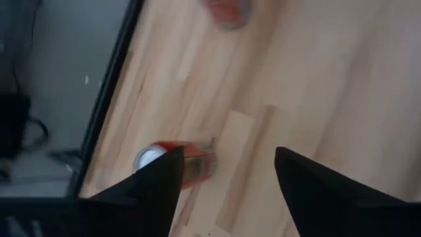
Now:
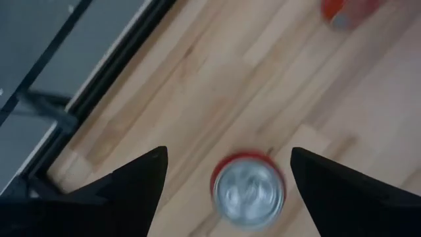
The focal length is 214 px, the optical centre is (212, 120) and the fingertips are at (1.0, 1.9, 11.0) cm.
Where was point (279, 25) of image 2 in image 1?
[192, 45]
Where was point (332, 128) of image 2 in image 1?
[254, 106]
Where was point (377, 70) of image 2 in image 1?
[273, 49]
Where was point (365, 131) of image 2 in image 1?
[279, 100]
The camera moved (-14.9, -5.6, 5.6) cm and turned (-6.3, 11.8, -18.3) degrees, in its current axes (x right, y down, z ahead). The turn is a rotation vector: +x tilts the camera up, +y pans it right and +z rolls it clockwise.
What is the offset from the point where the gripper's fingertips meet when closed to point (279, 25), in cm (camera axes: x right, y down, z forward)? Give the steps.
Same point in image 1: (192, 45)
Lens distortion: small
With the camera's turn undone = (192, 45) rotated by (6.3, -11.8, 18.3) degrees = (176, 5)
Shift in x = 176 - 279 = -103 px
Pixels from centre = 176 - 212 = -36 px
Depth = (focal length · move right - pixels from centre · move ahead) / shift = (214 · (-14.9) - (-36) · 5.6) / (-103) = (-3188.6 - (-201.6)) / (-103) = -2987 / (-103) = 29.0 cm
Right of the camera ≈ 9.2 cm
Down from the camera ≈ -13.0 cm
Offset = (right, down, depth) - fingertips = (9.2, -13.0, 29.0) - (1.0, 1.9, 11.0) = (8.2, -14.9, 18.0) cm
Between the fingers? no
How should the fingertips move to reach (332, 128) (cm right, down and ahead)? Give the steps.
Same point in image 1: (254, 106)
Lens distortion: small
With the camera's turn undone = (254, 106) rotated by (6.3, -11.8, 18.3) degrees = (216, 90)
Shift in x = 216 - 332 = -116 px
Pixels from centre = 216 - 212 = 4 px
Depth = (focal length · move right - pixels from centre · move ahead) / shift = (214 · (-14.9) - 4 · 5.6) / (-116) = (-3188.6 - 22.4) / (-116) = -3211 / (-116) = 27.7 cm
Right of the camera ≈ 15.8 cm
Down from the camera ≈ 1.1 cm
Offset = (right, down, depth) - fingertips = (15.8, 1.1, 27.7) - (1.0, 1.9, 11.0) = (14.8, -0.8, 16.7) cm
Between the fingers? no
